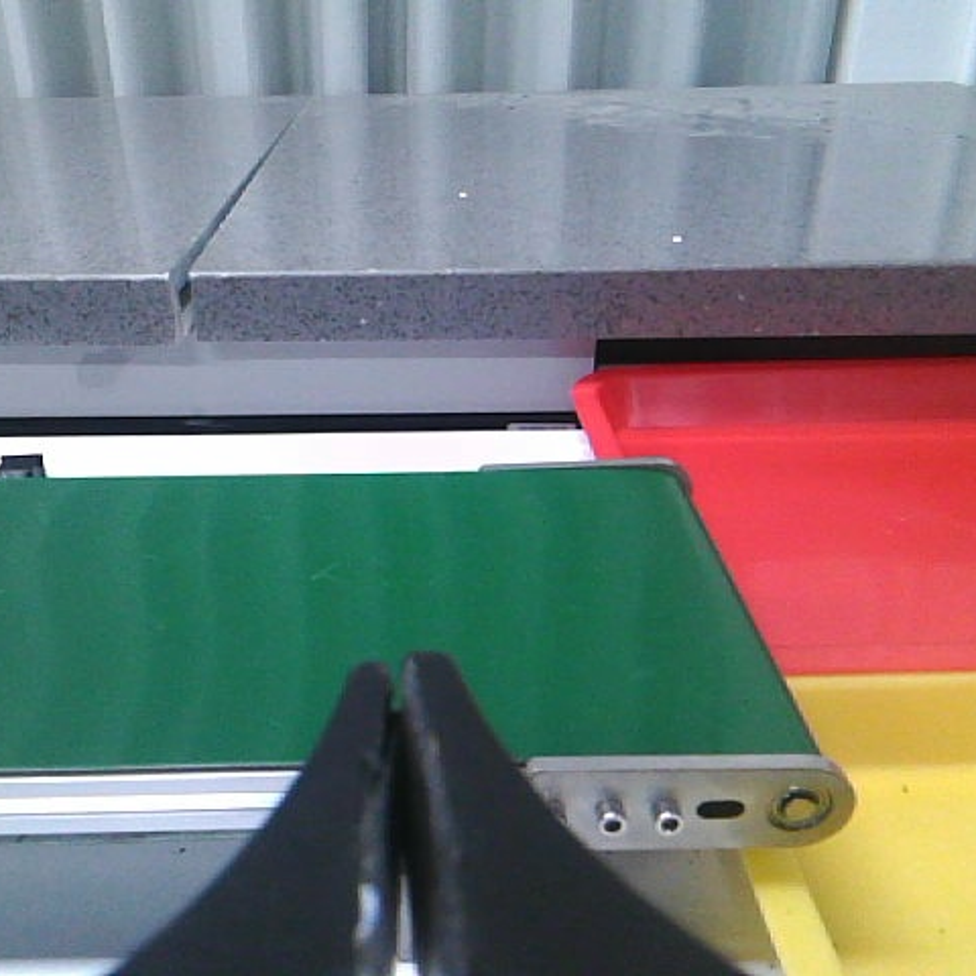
Q: To slide the yellow tray at (x=932, y=883) toward the centre of the photo, which side of it should you push on, left or right?
(A) left (B) right
A: B
Q: To get the yellow tray at (x=932, y=883) out of the picture by the shortest sideways route, do I slide it left or right?
(A) left (B) right
A: B
